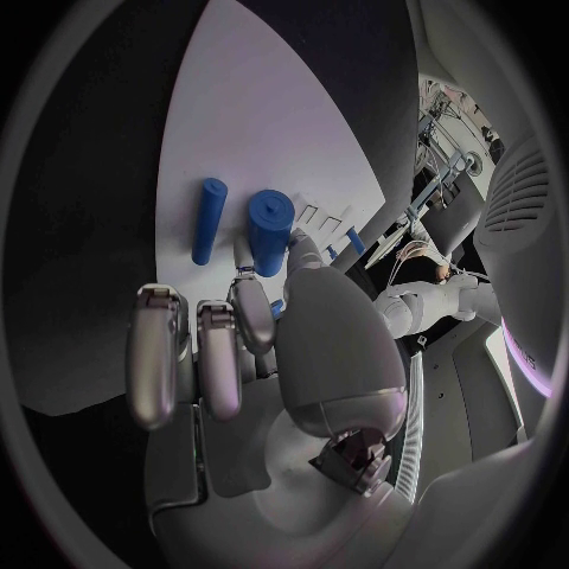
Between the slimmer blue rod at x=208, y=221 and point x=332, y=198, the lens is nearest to the slimmer blue rod at x=208, y=221.
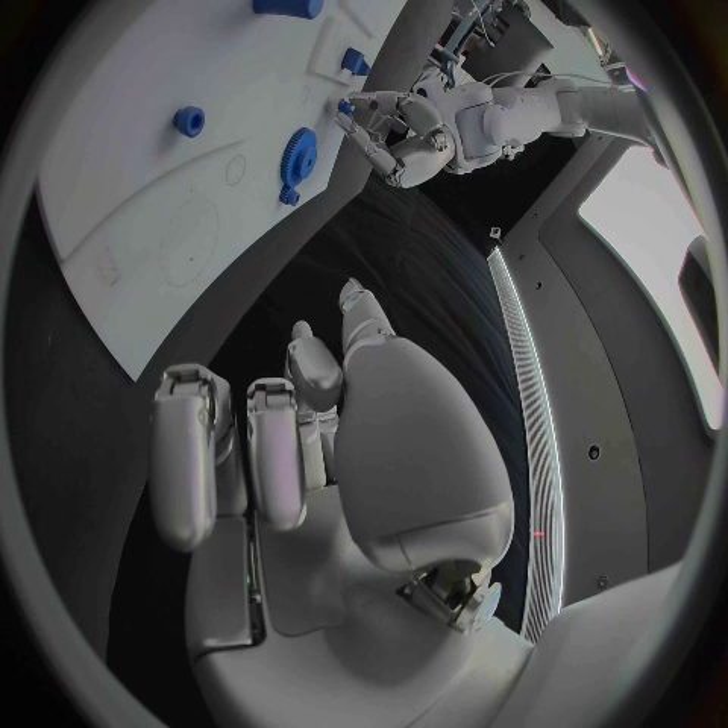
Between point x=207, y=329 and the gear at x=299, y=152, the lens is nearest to the gear at x=299, y=152.
